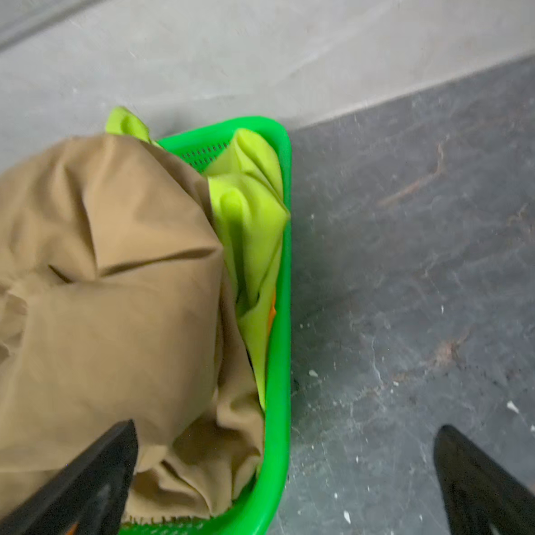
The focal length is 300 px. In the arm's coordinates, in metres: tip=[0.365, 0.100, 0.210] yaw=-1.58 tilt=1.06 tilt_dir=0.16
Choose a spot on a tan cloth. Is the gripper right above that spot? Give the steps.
Tan cloth: at (88, 330)
Going straight down, the gripper lands at: (352, 456)
Gap right in the picture ≈ -0.096 m
Gap up in the picture ≈ 0.045 m
Picture right, in the arm's axes = (cos(yaw), sin(yaw)) = (cos(-1.58), sin(-1.58)) = (-0.009, -1.000)
Picture up, in the arm's axes = (-sin(yaw), cos(yaw)) = (1.000, -0.009)
Move = gap right × picture right + gap up × picture up = -0.096 × (-0.009, -1.000) + 0.045 × (1.000, -0.009) = (0.046, 0.096) m
Goal = tip + move = (0.365, 0.100) + (0.046, 0.096) = (0.411, 0.196) m
Length of the move = √(0.046² + 0.096²) = 0.106 m
Lined up (within 0.02 m)? 0.106 ≥ 0.02, so no
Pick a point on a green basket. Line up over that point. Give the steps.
Green basket: at (196, 146)
Going straight down, the gripper lands at: (352, 456)
Gap right in the picture ≈ -0.135 m
Gap up in the picture ≈ 0.296 m
Picture right, in the arm's axes = (cos(yaw), sin(yaw)) = (cos(-1.58), sin(-1.58)) = (-0.009, -1.000)
Picture up, in the arm's axes = (-sin(yaw), cos(yaw)) = (1.000, -0.009)
Move = gap right × picture right + gap up × picture up = -0.135 × (-0.009, -1.000) + 0.296 × (1.000, -0.009) = (0.297, 0.132) m
Goal = tip + move = (0.365, 0.100) + (0.297, 0.132) = (0.662, 0.232) m
Length of the move = √(0.297² + 0.132²) = 0.325 m
Already lined up (within 0.02 m)? 0.325 ≥ 0.02, so no
